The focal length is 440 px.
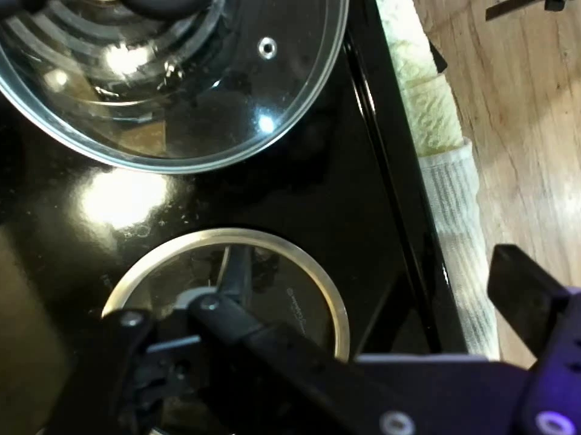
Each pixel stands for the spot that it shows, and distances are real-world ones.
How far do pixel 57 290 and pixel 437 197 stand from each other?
310 mm

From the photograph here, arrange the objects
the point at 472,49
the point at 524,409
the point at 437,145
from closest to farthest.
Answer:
1. the point at 524,409
2. the point at 437,145
3. the point at 472,49

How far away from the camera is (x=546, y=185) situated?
131.7 centimetres

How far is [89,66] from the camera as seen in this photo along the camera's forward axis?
0.268 meters

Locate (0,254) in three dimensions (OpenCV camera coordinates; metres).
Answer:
(-0.189, 0.024, 0.288)

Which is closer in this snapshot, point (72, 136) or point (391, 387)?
point (391, 387)

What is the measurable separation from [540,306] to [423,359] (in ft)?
0.178

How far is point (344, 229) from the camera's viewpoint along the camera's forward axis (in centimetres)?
32.3

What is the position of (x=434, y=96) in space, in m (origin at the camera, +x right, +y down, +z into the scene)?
(0.120, -0.101, 0.372)

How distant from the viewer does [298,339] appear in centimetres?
9.4

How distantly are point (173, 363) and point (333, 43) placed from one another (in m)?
0.216

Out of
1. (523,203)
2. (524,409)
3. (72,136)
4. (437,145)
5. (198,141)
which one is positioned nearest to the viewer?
(524,409)

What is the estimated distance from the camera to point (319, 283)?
31.9 cm

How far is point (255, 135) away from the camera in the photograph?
0.272 m

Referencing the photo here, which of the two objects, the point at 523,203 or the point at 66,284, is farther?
the point at 523,203

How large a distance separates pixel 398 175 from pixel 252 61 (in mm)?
127

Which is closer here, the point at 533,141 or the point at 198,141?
the point at 198,141

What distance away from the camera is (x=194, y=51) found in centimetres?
27.2

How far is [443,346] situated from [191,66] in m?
0.277

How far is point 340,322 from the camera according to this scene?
328 millimetres

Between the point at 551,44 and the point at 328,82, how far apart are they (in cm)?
119.0

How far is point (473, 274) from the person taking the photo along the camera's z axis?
41.5 cm

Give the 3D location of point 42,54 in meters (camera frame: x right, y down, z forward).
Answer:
(-0.147, -0.097, 0.263)
